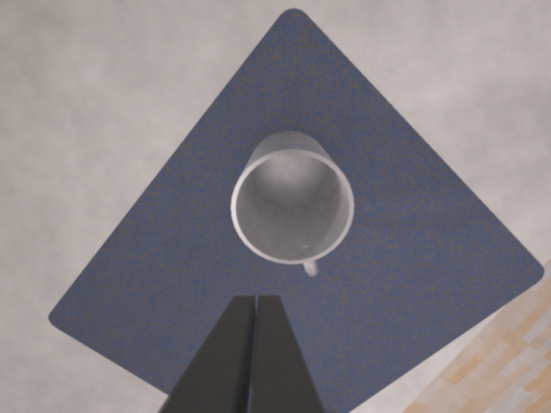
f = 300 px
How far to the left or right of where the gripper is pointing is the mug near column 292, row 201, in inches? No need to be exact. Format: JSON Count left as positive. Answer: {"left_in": -1}
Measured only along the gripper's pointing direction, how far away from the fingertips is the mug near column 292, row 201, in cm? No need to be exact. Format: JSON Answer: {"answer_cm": 22}
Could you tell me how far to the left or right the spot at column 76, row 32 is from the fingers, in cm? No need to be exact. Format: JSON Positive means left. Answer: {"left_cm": 17}
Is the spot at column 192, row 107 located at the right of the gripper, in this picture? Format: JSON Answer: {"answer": false}
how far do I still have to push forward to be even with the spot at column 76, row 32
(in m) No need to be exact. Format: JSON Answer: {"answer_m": 0.22}
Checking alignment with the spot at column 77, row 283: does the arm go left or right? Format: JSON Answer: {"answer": "left"}
